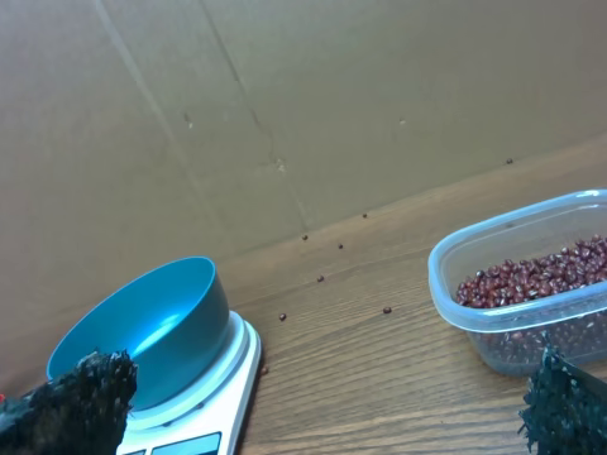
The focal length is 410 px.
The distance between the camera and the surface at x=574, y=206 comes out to 30.5 cm.
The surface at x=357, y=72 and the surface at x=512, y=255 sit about 33.4 cm from each other.
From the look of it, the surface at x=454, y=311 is 25.6 cm from the camera.
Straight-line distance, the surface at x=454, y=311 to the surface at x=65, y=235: 70.4 cm.
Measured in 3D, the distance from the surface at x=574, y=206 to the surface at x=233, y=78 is 45.4 cm.
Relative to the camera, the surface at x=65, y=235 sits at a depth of 74.2 cm.
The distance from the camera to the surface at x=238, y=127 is 60.6 cm.
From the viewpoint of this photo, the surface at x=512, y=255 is 32.7 cm away.
